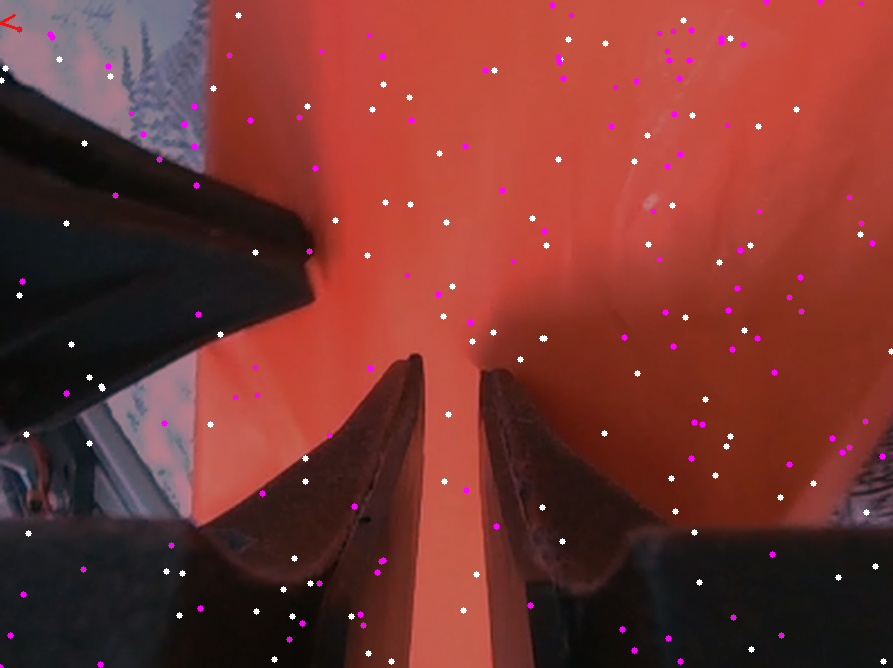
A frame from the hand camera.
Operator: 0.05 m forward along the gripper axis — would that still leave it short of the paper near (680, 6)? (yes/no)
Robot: no
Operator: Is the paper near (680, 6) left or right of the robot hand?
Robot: right
